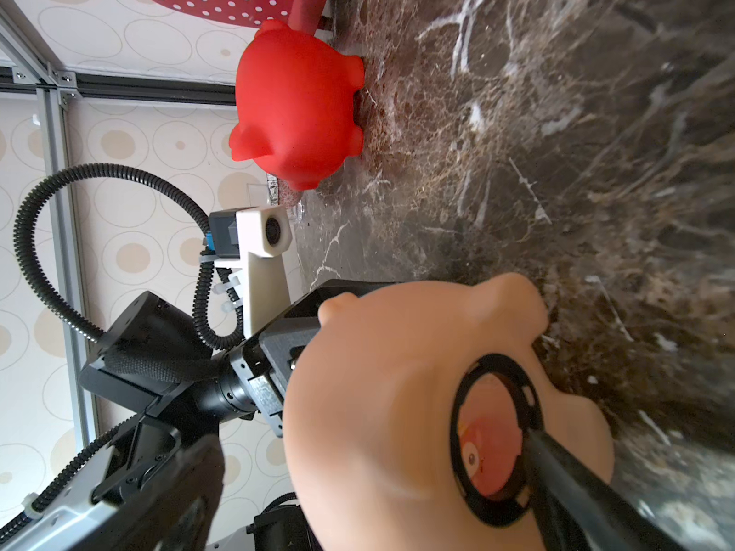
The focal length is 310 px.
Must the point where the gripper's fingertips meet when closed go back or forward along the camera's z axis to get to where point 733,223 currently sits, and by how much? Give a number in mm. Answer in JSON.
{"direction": "back", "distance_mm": 18}

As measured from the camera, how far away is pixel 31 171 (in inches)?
23.94

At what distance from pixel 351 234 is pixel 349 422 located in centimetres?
27.5

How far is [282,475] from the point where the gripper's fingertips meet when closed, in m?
0.766

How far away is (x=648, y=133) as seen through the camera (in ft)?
0.297

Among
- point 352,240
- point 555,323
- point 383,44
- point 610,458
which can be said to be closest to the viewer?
point 610,458

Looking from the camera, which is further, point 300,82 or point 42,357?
point 42,357

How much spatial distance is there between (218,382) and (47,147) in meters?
0.668

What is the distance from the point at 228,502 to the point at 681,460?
833mm

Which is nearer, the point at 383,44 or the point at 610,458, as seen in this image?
the point at 610,458

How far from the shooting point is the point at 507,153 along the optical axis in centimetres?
13.9

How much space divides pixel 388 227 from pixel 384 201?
22mm

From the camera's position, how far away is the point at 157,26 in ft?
1.805

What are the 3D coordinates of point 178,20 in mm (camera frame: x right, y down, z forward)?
(-330, -414, 542)

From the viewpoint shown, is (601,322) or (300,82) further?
(300,82)

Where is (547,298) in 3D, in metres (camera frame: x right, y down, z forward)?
(0.077, 0.009, 0.129)

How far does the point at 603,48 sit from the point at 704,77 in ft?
0.102

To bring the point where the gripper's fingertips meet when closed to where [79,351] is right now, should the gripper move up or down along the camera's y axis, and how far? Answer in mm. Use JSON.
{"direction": "down", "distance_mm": 83}

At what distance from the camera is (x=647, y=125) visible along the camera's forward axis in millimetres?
91

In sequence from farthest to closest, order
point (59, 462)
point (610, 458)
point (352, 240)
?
point (59, 462) → point (352, 240) → point (610, 458)

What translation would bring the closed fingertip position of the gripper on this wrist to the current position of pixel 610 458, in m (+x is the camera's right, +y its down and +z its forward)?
(0.084, 0.010, 0.012)

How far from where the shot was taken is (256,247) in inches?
8.22

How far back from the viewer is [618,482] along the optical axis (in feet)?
0.368

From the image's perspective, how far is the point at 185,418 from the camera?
0.257m

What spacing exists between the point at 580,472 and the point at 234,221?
0.213 metres

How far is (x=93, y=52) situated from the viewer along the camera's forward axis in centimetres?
58.1

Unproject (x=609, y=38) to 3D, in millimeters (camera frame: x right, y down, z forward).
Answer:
(78, -71, 97)
